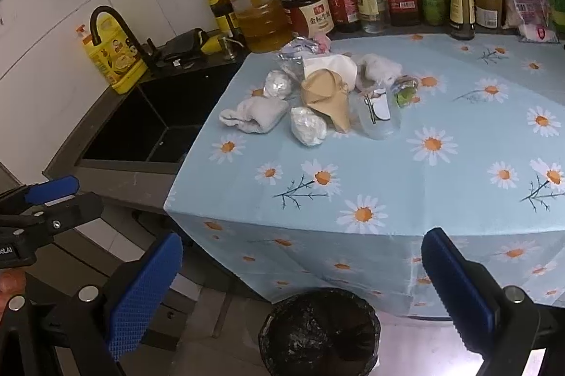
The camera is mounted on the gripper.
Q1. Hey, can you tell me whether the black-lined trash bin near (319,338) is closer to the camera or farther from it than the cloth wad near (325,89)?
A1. Farther

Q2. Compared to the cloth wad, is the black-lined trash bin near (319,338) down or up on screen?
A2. Down

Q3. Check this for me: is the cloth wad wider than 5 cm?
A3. Yes

